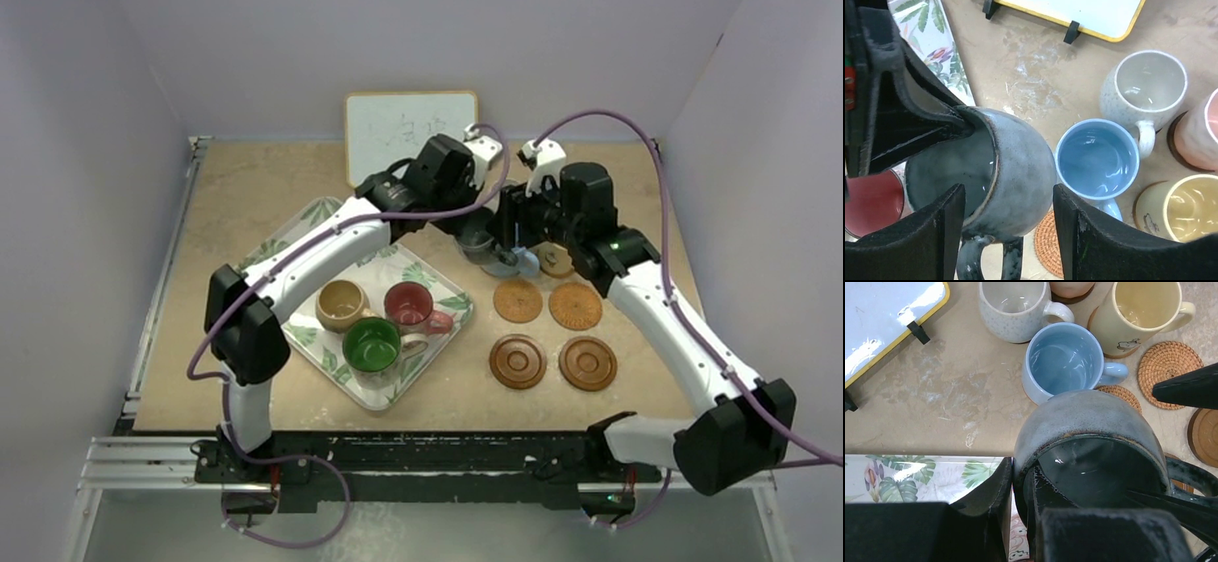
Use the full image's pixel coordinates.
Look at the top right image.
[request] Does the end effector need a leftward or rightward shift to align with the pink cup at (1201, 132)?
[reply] right
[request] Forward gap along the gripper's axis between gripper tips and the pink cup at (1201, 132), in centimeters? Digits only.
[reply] 11.6
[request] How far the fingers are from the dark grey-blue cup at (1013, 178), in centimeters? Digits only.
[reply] 0.7
